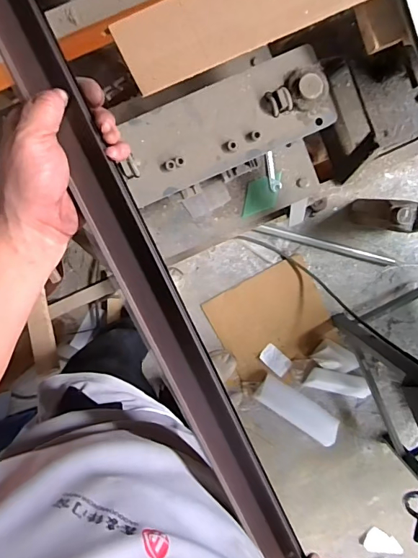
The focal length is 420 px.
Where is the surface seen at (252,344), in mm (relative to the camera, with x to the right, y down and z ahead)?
(158, 239, 1520)

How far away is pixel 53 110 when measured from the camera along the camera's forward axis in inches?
12.87

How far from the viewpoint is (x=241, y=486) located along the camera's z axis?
0.43 metres

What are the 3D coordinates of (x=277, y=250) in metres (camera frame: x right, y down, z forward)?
(0.239, -0.099, 1.452)

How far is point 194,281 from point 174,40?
0.99 meters

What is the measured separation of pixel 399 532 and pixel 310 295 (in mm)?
1098

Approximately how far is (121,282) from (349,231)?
3.896ft

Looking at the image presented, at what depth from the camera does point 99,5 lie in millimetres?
543

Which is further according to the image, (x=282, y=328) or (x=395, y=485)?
(x=395, y=485)

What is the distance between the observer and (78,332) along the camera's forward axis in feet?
4.75

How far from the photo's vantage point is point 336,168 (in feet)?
3.37

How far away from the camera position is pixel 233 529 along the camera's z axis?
40.0 cm

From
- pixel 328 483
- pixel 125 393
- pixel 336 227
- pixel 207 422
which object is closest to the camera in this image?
pixel 207 422

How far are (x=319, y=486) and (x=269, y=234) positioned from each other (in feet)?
3.20

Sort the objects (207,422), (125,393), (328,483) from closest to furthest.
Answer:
1. (207,422)
2. (125,393)
3. (328,483)

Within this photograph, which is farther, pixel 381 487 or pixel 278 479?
pixel 381 487

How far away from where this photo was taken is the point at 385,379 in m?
1.59

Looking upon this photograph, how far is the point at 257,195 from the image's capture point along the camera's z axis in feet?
2.68

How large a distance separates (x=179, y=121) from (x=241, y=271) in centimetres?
89.7

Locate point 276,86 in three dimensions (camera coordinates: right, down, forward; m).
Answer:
(0.099, -0.281, 0.613)

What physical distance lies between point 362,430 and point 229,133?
1373mm

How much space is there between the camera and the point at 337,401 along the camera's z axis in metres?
1.58
